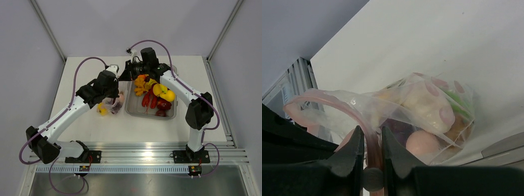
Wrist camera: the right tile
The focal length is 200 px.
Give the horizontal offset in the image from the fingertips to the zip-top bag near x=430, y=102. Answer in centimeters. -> 7.4 cm right
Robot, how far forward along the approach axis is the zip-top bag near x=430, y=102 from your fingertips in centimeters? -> 9.2 cm
